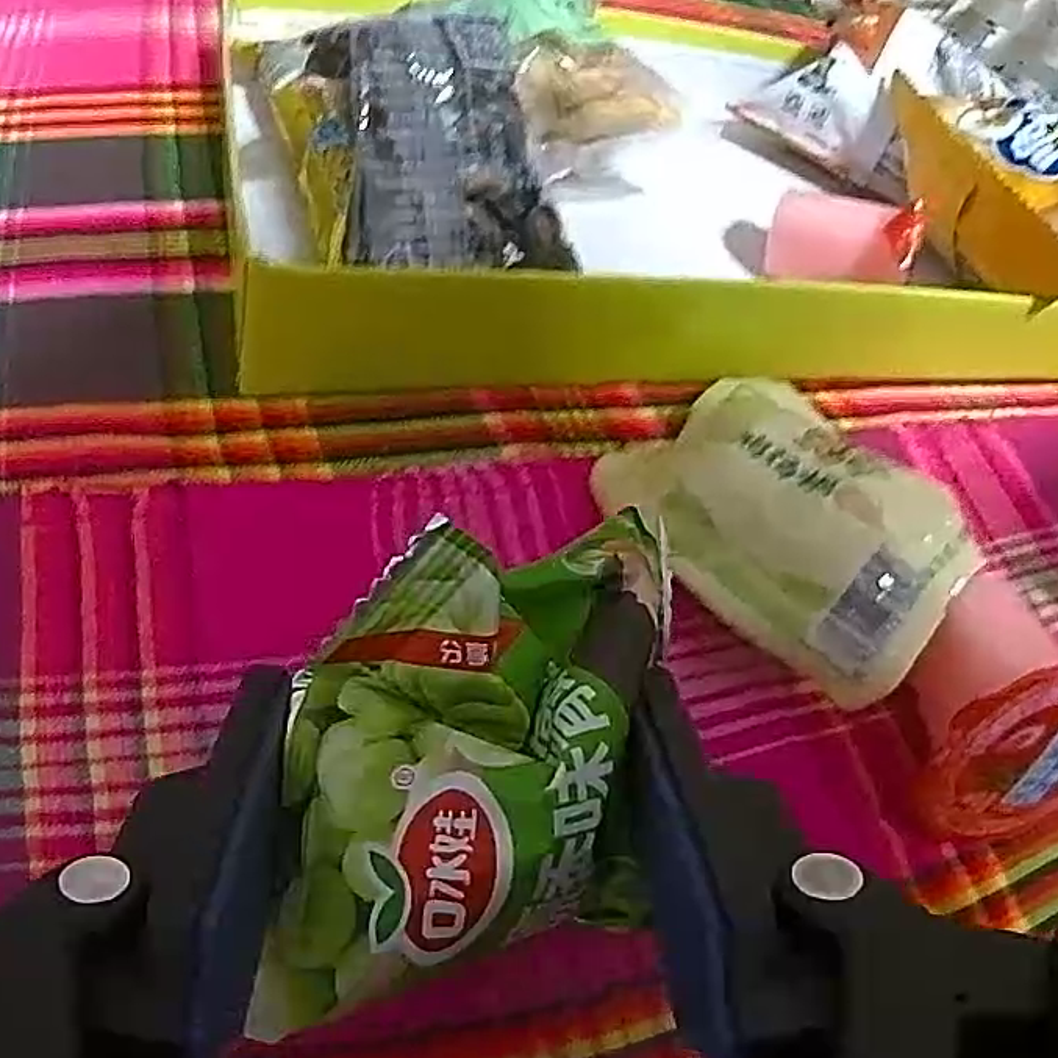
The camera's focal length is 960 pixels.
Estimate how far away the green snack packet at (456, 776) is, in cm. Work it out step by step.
Real size ≈ 3.8 cm
Edges: (284, 764), (621, 789)
Size in the image = sqrt((621 - 284)^2 + (789 - 764)^2) = 338 px
Distance = focal length * real size / size in the image = 960 * 3.8 / 338 = 10.8 cm
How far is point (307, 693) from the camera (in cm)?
10.9
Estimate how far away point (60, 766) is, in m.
0.14
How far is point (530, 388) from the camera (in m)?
0.21
